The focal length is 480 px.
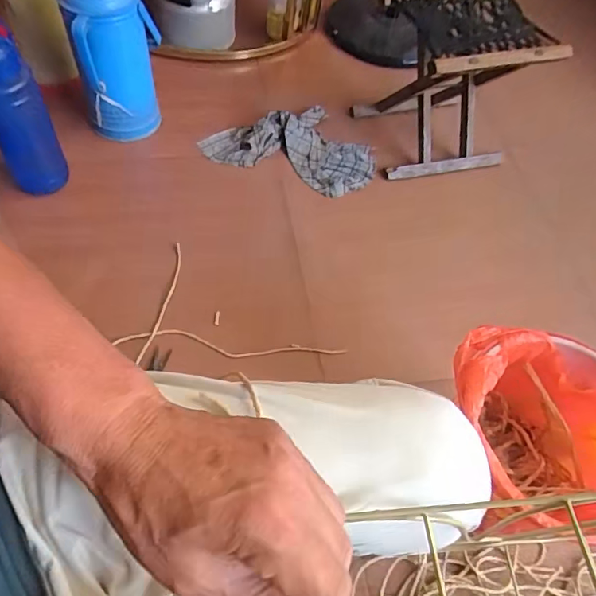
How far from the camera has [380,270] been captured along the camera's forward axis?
991 mm

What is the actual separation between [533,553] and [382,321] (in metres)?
0.44

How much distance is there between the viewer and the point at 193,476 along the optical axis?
0.22 meters

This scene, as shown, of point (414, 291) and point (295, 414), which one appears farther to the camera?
point (414, 291)

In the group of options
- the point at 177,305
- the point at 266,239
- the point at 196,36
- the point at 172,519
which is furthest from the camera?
the point at 196,36

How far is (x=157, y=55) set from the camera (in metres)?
1.23

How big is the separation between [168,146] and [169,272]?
0.32m

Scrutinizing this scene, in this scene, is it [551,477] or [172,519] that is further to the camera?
[551,477]

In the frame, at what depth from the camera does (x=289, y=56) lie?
4.328 ft

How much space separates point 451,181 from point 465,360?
2.149 feet

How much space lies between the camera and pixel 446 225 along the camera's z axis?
3.607ft

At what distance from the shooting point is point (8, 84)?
78.7cm

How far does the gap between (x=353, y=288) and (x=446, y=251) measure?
241mm

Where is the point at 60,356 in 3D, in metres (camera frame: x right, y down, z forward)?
(-0.121, 0.030, 0.242)

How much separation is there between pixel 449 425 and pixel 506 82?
1.38 m

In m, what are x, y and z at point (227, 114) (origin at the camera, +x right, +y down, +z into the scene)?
(-0.178, -0.466, 1.214)

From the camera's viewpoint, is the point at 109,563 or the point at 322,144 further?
the point at 322,144

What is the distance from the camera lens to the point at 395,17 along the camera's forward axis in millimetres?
1370

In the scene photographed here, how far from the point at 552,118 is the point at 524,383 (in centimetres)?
115.8

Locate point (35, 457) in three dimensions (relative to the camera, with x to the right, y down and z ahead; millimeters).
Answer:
(-162, 98, 293)

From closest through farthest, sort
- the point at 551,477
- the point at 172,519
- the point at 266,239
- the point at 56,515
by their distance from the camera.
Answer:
the point at 172,519 < the point at 56,515 < the point at 551,477 < the point at 266,239

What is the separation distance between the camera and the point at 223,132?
111.1cm

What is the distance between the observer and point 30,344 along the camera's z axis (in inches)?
9.40
